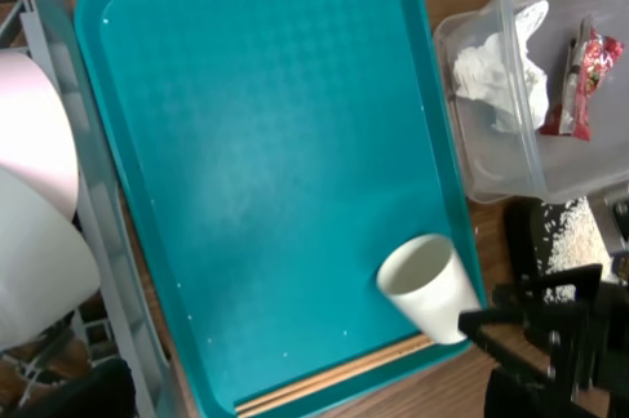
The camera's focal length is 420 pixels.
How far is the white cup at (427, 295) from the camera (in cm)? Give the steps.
Actual size ≈ 6.7 cm
Opposite edges: (407, 316), (461, 262)
Size in the image = √((461 - 407)² + (316 - 262)²) = 76 px
Depth = focal length · actual size / size in the image = 420 · 6.7 / 76 = 37.0 cm
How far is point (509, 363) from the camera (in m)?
0.26
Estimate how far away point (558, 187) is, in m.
0.37
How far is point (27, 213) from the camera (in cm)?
20.6
